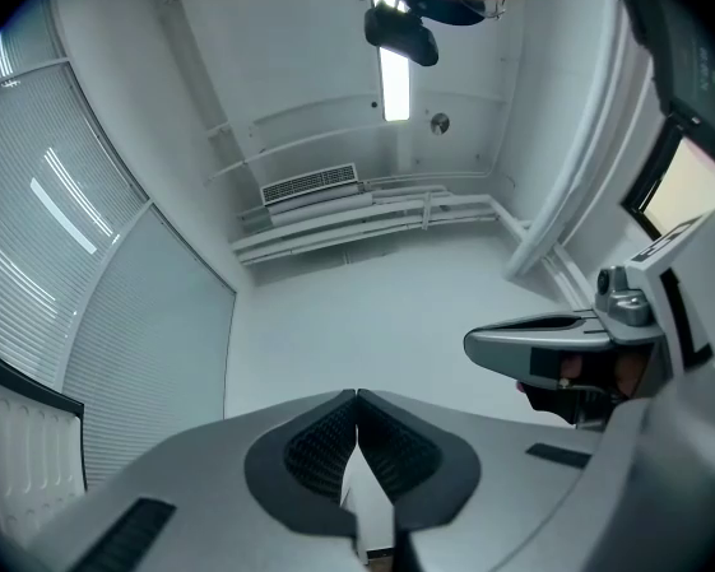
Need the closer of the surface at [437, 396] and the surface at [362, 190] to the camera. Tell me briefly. The surface at [437, 396] is closest.
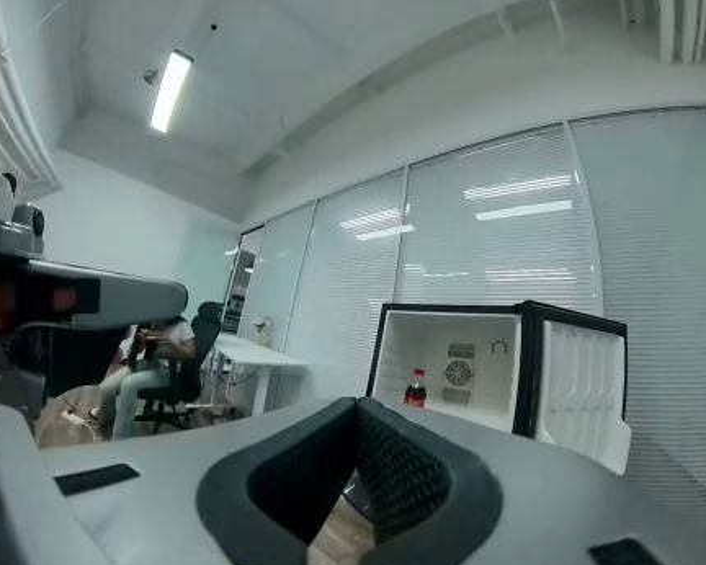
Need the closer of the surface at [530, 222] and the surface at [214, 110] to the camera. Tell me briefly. The surface at [530, 222] is closest.
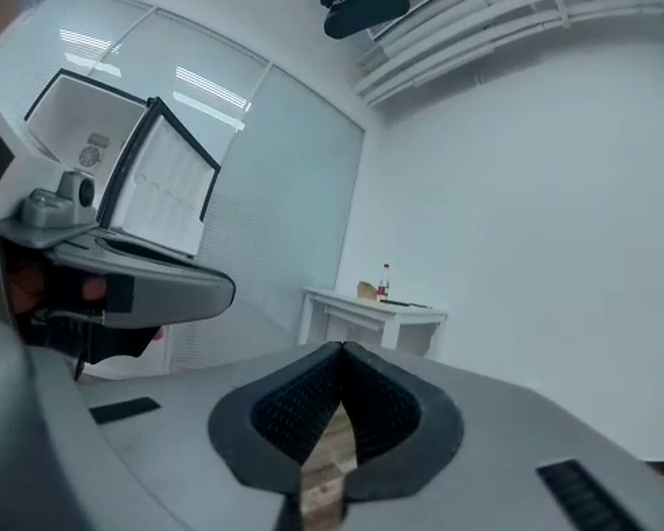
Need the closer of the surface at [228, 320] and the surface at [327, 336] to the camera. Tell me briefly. The surface at [228, 320] is closest.
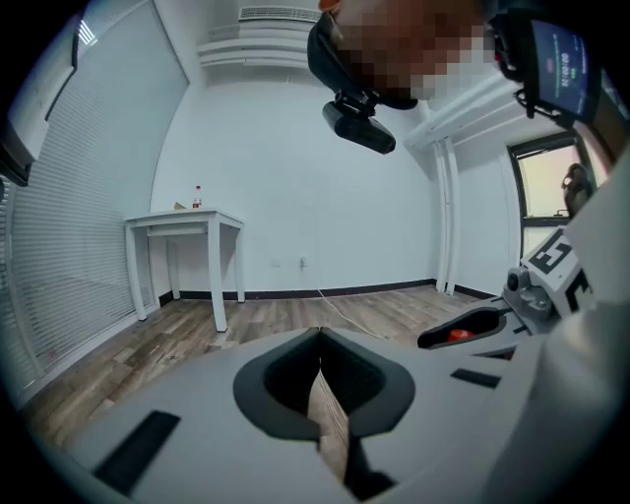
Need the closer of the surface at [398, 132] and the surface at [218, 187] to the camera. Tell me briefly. The surface at [218, 187] is closest.
